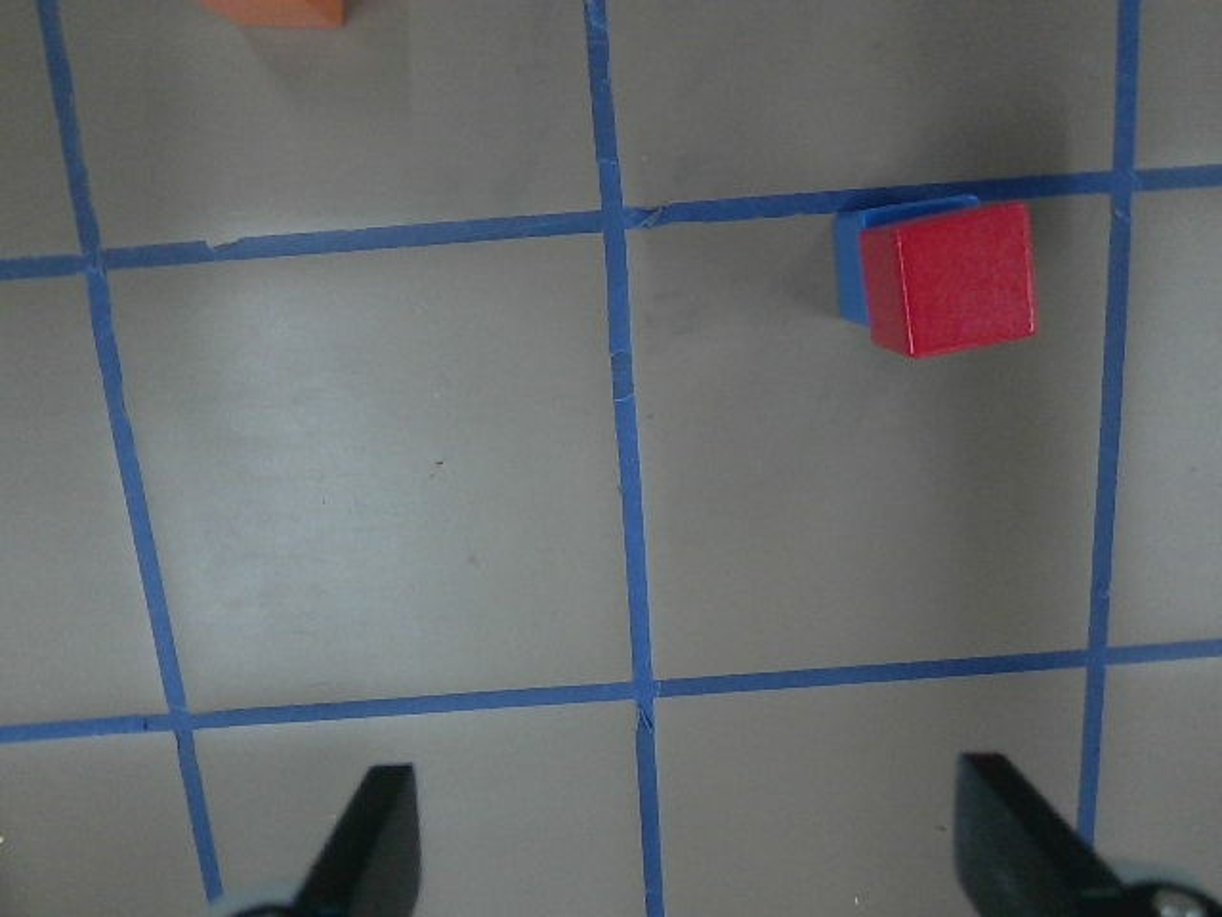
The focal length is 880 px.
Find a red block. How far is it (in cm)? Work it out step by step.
Position in the image: (948, 276)
Edge pixels: (867, 295), (1031, 269)
Span in pixels = √((1031 − 867)² + (295 − 269)²) = 166 px
Physical span ≈ 6.4 cm
Depth = focal length × physical span ÷ span in pixels = 880 × 6.4 ÷ 166 = 33.9 cm
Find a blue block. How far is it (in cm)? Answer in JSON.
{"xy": [846, 234], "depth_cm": 39.2}
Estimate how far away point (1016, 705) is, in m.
0.47
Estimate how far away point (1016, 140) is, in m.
0.41
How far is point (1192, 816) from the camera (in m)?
0.49
